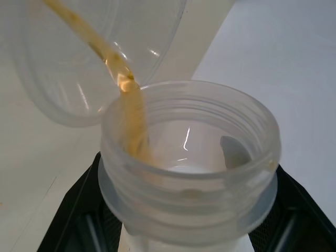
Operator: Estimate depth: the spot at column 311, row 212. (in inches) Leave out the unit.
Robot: 2.5
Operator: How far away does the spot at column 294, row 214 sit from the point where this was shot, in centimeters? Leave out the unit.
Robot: 6.3
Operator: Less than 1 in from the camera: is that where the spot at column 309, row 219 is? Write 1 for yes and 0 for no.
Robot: 0
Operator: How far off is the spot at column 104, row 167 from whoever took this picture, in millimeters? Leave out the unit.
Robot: 72
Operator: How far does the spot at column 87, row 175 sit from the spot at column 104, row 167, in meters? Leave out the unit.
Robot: 0.006
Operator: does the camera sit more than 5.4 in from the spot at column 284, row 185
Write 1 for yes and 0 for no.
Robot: 0
